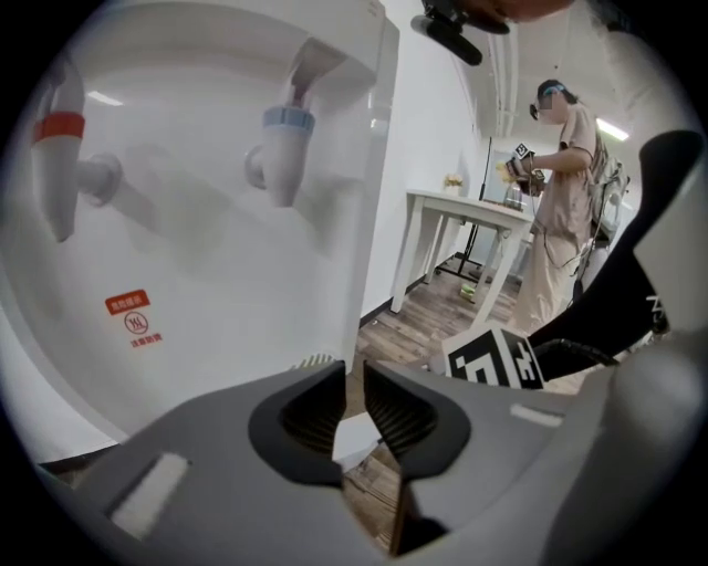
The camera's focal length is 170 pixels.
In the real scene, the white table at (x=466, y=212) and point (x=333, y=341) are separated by 81.0 centimeters, point to point.
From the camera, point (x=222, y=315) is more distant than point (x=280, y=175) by 4.1 centimeters.
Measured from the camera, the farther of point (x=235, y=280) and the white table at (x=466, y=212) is the white table at (x=466, y=212).
